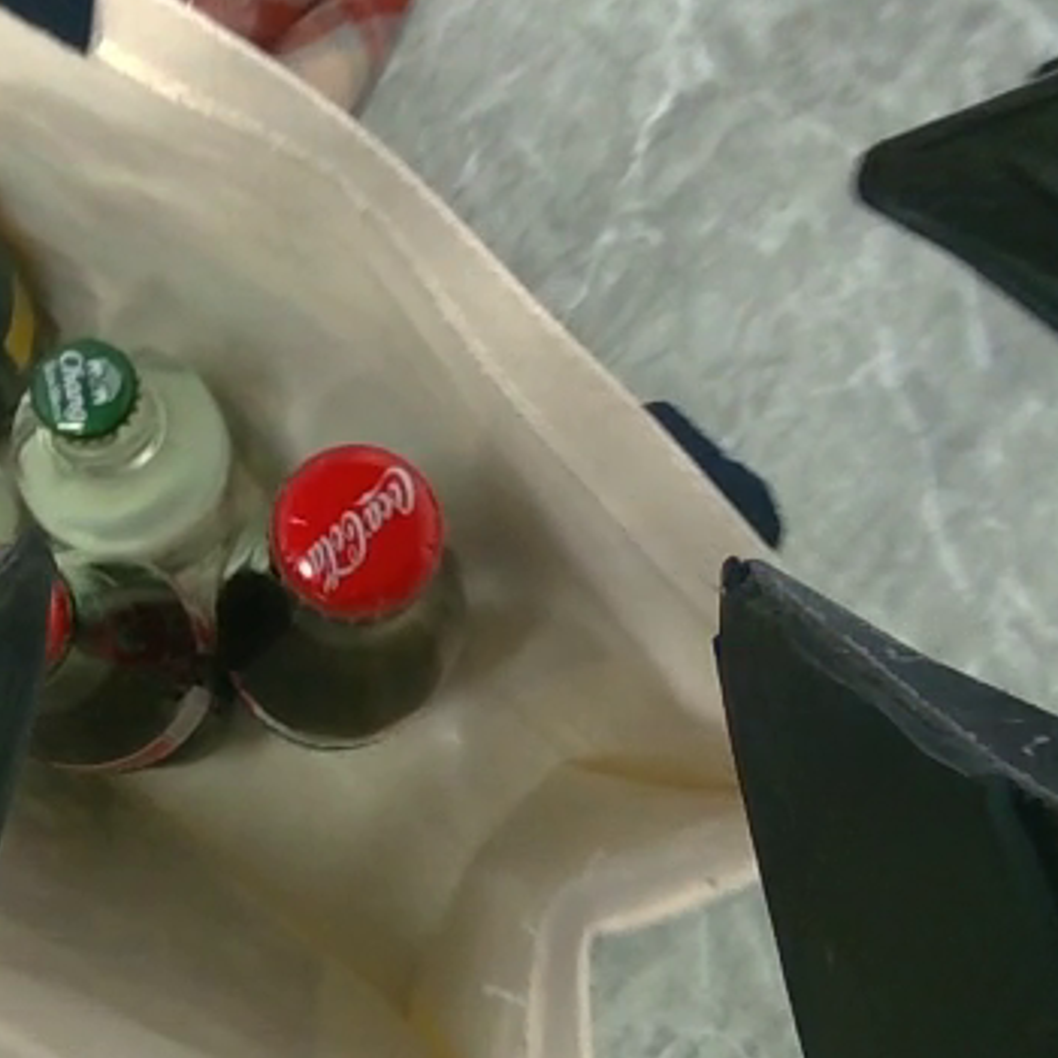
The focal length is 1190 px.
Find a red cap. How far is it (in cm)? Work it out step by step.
Position in the image: (355, 518)
Edge pixels: (358, 445), (358, 618)
Size in the image = 618 - 445 = 173 px
Actual size ~ 2.7 cm
Depth = focal length * actual size / size in the image = 1190 * 2.7 / 173 = 18.6 cm
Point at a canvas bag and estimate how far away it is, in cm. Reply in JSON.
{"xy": [306, 950], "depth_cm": 40.1}
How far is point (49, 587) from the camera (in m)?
0.15
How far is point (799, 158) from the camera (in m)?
0.53
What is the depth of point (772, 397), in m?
0.50
